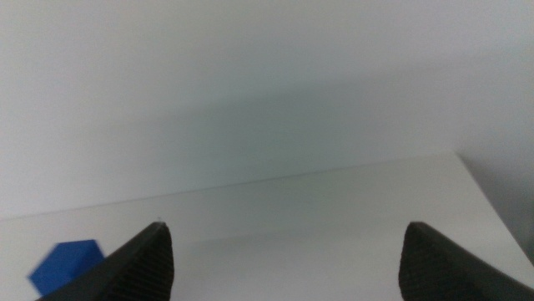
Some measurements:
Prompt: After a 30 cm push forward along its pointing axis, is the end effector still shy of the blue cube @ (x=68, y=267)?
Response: No.

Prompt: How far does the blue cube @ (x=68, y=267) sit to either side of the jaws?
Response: I'd say 203 mm to the left.

